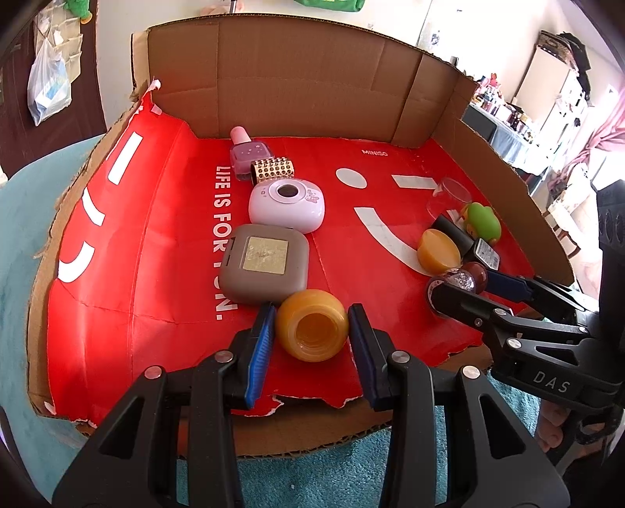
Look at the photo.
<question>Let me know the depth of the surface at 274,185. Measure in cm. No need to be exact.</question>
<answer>About 16 cm from the camera.</answer>
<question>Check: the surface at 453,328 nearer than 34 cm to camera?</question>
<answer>Yes.</answer>
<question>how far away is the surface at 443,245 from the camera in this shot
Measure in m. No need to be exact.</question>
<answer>Approximately 0.17 m.</answer>
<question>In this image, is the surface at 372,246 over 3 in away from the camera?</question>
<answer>Yes.</answer>
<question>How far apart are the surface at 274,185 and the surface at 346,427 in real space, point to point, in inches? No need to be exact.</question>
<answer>It comes to 6 in.</answer>
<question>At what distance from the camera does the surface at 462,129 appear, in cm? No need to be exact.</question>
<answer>Approximately 23 cm.</answer>
